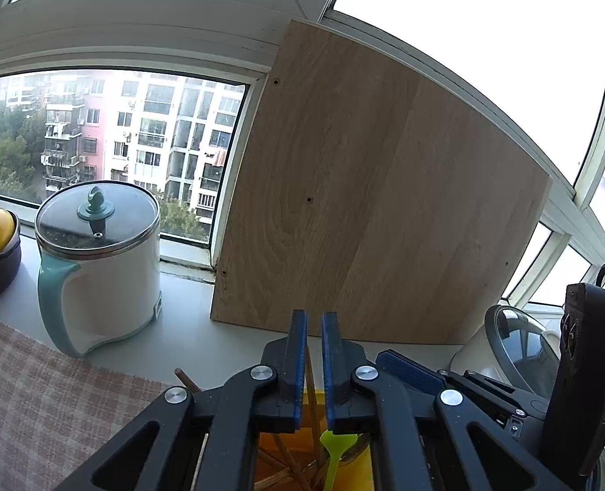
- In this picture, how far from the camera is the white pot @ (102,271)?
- 22.1 cm
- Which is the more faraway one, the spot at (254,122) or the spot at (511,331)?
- The spot at (511,331)
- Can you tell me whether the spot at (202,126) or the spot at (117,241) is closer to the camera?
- The spot at (117,241)
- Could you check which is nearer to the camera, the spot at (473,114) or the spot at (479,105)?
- The spot at (473,114)
